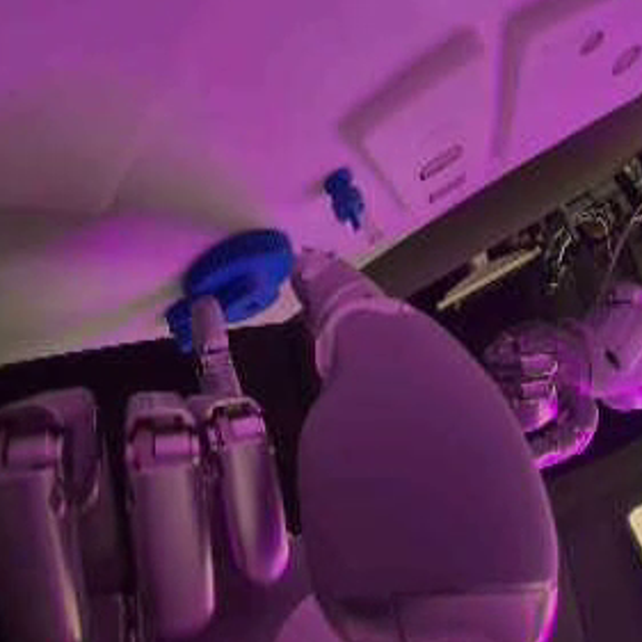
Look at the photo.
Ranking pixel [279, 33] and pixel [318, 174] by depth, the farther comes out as pixel [318, 174].
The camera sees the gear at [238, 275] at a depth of 14.0 centimetres.
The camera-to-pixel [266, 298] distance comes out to 16.3 centimetres.
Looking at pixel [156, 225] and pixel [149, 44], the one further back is pixel [156, 225].
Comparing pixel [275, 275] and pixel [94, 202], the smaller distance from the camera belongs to pixel [94, 202].
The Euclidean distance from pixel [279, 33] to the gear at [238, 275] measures 9.4 centimetres.
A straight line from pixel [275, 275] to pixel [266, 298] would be 1.4 centimetres long.
